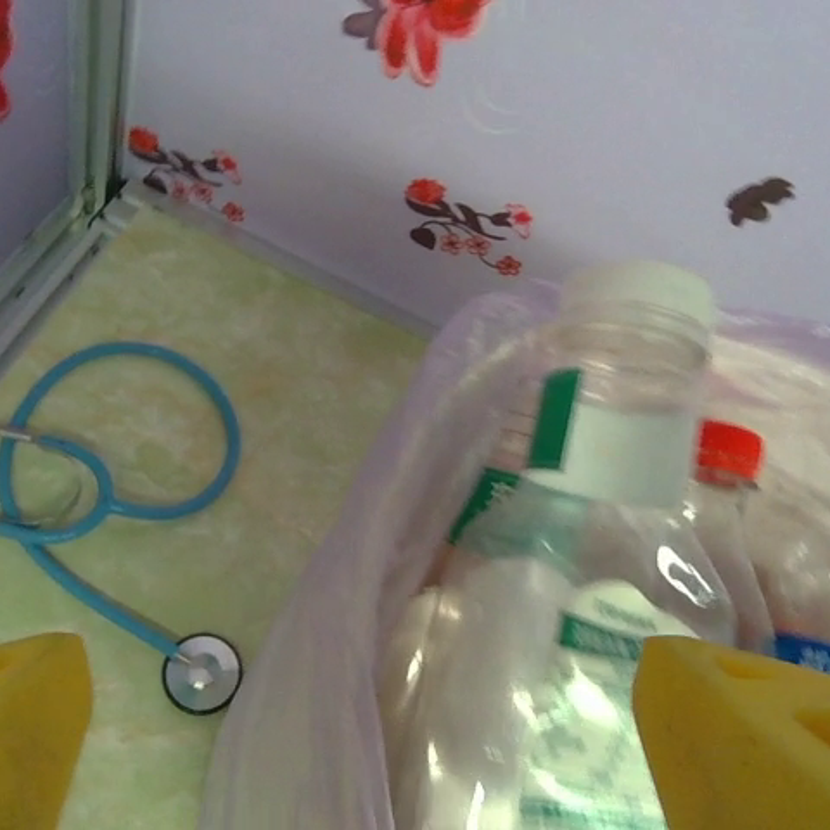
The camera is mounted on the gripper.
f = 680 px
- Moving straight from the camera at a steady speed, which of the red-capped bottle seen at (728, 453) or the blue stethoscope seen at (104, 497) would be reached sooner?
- The red-capped bottle.
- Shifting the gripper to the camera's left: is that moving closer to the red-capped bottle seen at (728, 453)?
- No.
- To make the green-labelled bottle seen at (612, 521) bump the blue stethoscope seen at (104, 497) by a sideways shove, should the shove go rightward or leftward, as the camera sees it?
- Leftward.
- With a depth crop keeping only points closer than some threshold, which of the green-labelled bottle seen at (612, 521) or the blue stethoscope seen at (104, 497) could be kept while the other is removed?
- The green-labelled bottle.
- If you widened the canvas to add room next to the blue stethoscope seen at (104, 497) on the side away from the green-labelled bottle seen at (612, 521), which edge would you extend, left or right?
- Left.
